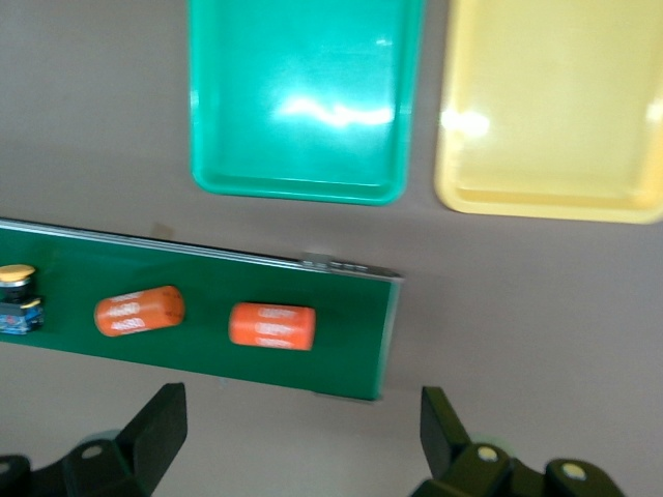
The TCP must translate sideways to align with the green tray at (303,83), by 0.9 in left.
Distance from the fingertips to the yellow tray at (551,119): 17.4 in.
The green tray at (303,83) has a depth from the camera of 18.4 in.
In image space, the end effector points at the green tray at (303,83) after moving up.
